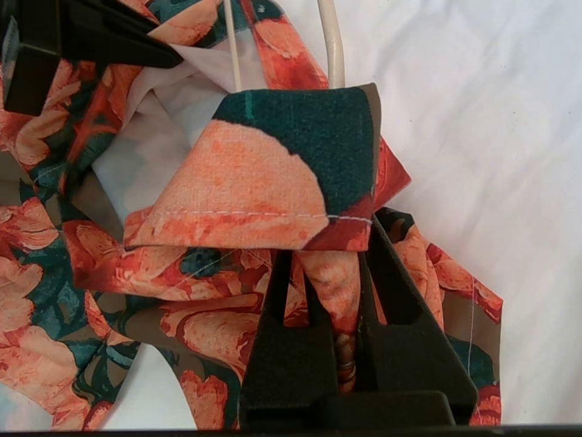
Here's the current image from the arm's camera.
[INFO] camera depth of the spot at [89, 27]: 0.218 m
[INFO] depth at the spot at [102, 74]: 0.267 m
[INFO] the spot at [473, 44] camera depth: 0.256 m
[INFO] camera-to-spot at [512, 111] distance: 0.244 m
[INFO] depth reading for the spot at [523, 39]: 0.249 m
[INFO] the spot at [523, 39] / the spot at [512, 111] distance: 0.050 m
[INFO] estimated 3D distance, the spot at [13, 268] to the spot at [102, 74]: 0.160 m
